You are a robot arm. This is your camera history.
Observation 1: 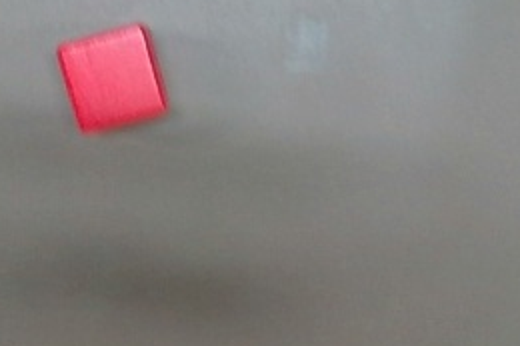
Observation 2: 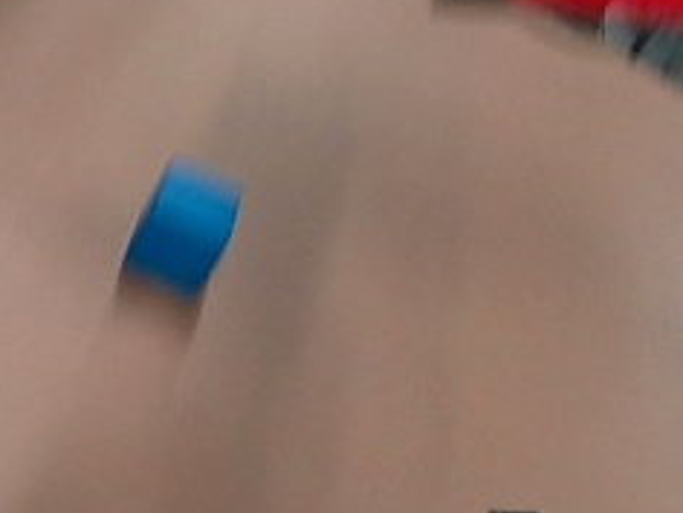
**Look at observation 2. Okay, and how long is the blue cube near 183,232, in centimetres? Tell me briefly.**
My estimate is 7.1 cm.

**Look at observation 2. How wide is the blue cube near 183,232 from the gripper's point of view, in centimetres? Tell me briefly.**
Somewhere near 5.0 cm.

